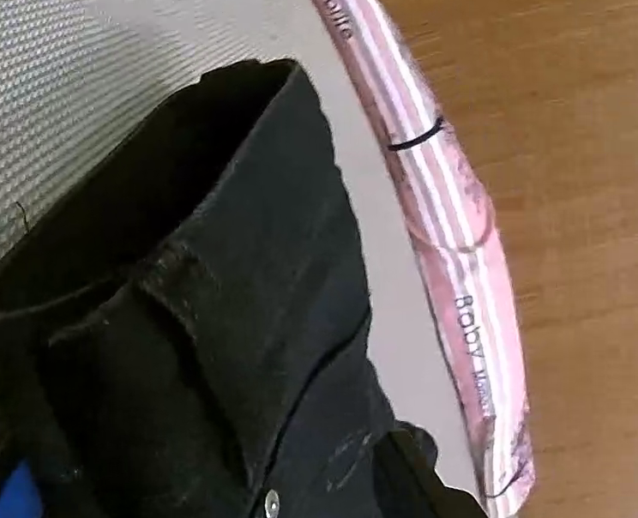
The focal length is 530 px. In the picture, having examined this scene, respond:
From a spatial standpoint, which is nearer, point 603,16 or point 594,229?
point 603,16

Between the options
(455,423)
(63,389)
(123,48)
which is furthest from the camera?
(455,423)

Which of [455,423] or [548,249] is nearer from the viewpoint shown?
[455,423]

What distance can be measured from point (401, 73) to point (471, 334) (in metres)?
0.321

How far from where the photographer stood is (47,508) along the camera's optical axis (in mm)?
97

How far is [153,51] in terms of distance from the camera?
0.214 meters

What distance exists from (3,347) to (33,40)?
114 millimetres

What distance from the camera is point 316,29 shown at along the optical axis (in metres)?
0.473

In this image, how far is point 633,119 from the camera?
2.112 ft

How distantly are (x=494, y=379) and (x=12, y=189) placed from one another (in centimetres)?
65.7

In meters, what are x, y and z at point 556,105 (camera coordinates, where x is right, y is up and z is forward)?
(0.341, 0.213, 0.666)

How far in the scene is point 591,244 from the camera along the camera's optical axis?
74.5 cm

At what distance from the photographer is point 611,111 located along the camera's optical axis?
0.647 metres

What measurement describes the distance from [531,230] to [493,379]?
0.779 ft

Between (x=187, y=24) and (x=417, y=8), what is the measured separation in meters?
0.494

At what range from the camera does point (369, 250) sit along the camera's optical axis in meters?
0.436

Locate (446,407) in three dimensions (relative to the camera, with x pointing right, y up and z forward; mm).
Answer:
(161, -177, 618)

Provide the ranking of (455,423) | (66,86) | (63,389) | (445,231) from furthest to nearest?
(455,423), (445,231), (66,86), (63,389)

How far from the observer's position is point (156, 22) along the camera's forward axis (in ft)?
0.732

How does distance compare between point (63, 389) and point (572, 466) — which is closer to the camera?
point (63, 389)

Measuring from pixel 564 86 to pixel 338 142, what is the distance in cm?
42.2

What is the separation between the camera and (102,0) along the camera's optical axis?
0.617 ft

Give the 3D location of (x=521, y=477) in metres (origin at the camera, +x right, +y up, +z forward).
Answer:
(0.367, -0.362, 0.813)
